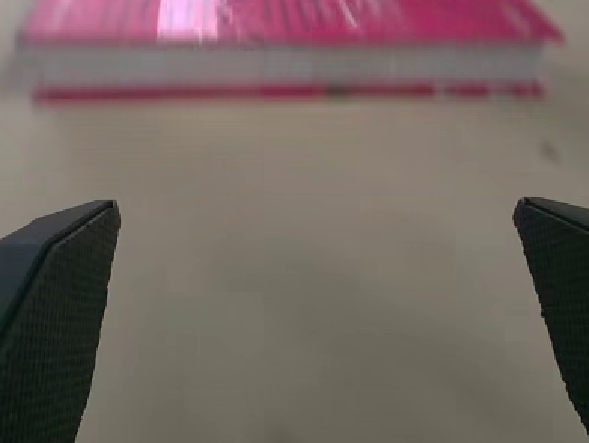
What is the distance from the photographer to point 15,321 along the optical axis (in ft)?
0.21

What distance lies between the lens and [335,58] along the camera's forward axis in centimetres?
23.2

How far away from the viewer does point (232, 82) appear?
0.23 m

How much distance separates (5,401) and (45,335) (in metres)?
0.01

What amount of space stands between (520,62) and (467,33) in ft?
0.08

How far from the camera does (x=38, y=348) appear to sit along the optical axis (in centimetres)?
6.8

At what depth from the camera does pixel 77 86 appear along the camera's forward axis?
228 millimetres

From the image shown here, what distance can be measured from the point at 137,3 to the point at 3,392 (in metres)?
0.21

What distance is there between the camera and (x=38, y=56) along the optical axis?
218 mm

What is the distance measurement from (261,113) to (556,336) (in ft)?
0.51

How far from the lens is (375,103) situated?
9.36 inches

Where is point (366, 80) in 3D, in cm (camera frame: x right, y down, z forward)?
(2.9, -5.8, 24.0)

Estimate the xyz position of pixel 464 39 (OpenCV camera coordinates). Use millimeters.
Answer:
(67, -71, 231)

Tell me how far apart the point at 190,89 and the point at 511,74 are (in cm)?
13.1

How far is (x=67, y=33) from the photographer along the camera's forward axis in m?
0.22

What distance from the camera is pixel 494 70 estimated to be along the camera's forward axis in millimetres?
242

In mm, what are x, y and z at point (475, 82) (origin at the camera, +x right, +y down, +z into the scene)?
(74, -58, 244)
